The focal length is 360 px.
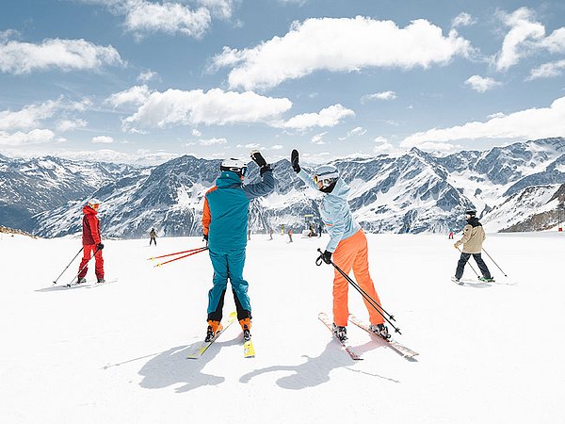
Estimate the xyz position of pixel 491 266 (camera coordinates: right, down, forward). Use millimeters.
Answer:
(7657, 1994, 13712)

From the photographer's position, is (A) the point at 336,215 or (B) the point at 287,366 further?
(A) the point at 336,215

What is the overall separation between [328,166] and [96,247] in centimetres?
820

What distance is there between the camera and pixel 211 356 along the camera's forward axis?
17.0ft

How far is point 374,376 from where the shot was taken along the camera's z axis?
456cm

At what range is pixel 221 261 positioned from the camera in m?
5.86

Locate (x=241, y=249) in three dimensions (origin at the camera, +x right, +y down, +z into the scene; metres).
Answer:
(-0.68, 0.61, 5.92)

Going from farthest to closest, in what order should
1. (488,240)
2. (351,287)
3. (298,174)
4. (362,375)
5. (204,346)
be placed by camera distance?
(488,240)
(351,287)
(298,174)
(204,346)
(362,375)

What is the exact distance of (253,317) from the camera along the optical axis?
7034mm

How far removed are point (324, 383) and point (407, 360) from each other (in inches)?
54.7

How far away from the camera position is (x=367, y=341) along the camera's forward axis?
585cm

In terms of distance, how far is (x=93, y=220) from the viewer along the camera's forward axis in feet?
36.0

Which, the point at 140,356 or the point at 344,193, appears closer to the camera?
the point at 140,356

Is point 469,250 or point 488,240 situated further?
point 488,240

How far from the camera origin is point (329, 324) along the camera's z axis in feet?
21.1

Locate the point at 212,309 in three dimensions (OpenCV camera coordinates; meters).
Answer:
(-1.16, 1.60, 5.87)

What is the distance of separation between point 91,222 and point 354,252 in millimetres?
8568

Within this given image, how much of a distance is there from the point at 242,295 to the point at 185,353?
124cm

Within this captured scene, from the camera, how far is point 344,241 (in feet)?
19.8

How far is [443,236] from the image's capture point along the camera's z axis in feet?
111

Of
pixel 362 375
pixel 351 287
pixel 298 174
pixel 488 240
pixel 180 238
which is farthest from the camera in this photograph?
pixel 180 238

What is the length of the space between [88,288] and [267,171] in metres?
6.92

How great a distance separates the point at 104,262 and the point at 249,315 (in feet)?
39.8
